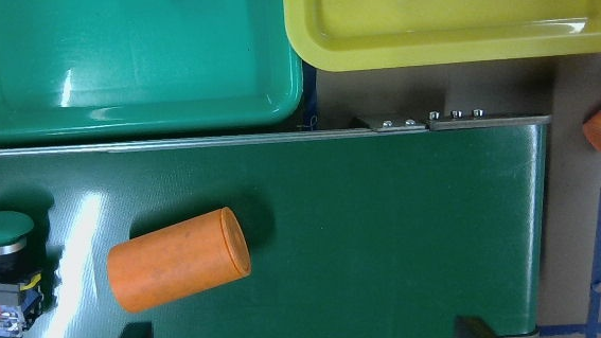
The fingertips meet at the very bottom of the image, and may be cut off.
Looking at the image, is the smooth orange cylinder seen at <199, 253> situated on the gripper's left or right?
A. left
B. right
A
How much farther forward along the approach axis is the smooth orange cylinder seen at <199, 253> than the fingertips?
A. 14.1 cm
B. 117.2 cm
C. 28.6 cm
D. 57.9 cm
A
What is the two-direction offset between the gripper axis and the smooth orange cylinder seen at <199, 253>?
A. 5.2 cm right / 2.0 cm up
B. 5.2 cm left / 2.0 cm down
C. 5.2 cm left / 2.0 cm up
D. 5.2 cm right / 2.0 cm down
B
